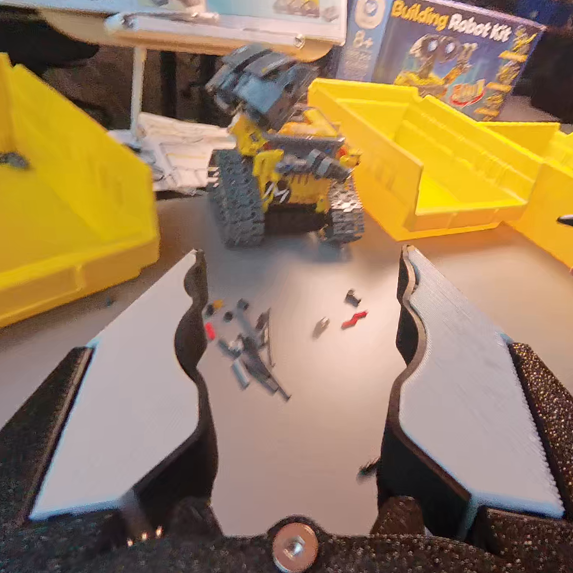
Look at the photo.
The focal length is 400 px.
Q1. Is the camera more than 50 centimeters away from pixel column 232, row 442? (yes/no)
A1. No

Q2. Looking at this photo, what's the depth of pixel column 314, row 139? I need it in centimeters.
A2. 38.6 centimeters

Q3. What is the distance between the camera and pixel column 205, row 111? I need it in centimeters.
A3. 216.2 centimeters

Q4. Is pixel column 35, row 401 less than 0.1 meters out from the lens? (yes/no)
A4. Yes

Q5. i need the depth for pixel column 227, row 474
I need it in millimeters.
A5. 249 millimeters

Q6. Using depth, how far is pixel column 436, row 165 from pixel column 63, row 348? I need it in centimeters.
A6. 59.3 centimeters

